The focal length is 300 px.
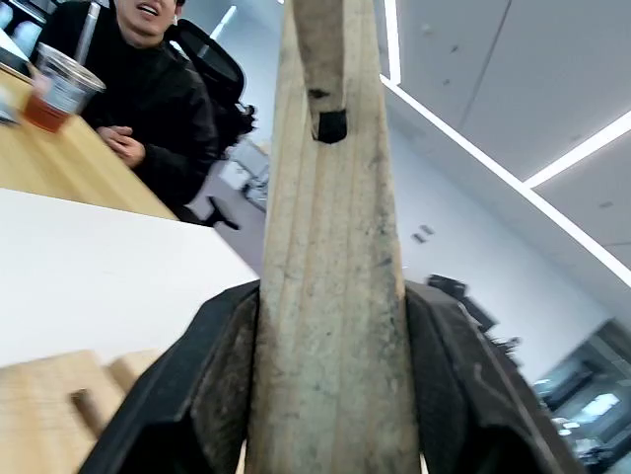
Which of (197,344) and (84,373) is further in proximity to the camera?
(84,373)

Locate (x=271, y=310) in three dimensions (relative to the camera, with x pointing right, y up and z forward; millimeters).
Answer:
(-15, -14, 83)

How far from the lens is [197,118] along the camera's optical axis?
92.2cm

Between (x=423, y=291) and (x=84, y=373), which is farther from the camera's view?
(x=84, y=373)

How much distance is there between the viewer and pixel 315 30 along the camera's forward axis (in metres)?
0.07

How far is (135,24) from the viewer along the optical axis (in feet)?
2.65

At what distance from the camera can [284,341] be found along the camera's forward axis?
7.9 cm

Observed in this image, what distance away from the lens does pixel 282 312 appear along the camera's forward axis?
0.270 ft

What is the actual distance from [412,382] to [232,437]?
0.04 meters

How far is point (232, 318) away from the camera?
0.07 m

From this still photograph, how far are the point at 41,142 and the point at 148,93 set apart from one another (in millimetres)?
472

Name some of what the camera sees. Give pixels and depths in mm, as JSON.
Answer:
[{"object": "crossbar", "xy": [321, 40], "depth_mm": 74}]

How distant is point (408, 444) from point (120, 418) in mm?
60

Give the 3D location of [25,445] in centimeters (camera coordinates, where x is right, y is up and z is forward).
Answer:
(-16.3, -10.0, 15.7)

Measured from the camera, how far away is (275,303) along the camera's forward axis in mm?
84

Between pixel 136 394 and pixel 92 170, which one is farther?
pixel 92 170

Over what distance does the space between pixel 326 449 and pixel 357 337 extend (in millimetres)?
27

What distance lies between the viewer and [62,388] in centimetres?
19.3
